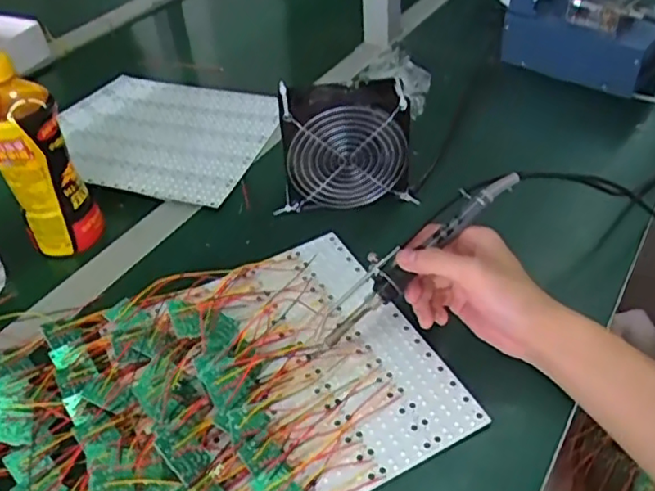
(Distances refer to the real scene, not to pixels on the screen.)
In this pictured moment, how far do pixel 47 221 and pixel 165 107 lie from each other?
0.277m

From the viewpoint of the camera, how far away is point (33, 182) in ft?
1.875

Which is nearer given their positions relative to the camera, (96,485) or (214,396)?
(96,485)

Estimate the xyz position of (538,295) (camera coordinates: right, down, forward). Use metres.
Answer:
(0.156, 0.037, 0.469)

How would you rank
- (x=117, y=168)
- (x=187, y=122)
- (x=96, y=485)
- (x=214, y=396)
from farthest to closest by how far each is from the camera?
(x=187, y=122), (x=117, y=168), (x=214, y=396), (x=96, y=485)

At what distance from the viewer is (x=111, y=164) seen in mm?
713

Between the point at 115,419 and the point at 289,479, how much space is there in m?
0.137

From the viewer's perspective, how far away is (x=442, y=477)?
1.424ft

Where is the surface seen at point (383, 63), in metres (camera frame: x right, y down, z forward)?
(0.072, -0.235, 0.819)

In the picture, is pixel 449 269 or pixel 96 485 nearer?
pixel 96 485

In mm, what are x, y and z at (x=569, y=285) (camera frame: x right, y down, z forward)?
(250, 41, 659)

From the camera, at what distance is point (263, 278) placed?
57.3cm

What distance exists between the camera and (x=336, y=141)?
594mm

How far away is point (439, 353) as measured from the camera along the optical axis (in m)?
0.500

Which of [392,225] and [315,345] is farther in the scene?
[392,225]

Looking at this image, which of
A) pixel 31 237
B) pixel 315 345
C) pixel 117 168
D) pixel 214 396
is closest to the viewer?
pixel 214 396

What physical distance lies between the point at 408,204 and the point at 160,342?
0.918 ft

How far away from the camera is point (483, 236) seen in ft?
1.604

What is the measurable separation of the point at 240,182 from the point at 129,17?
56.1 centimetres

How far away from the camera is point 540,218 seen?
1.886 feet

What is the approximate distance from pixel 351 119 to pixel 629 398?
0.327 meters

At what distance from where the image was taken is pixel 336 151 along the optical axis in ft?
1.953

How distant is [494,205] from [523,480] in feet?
0.681
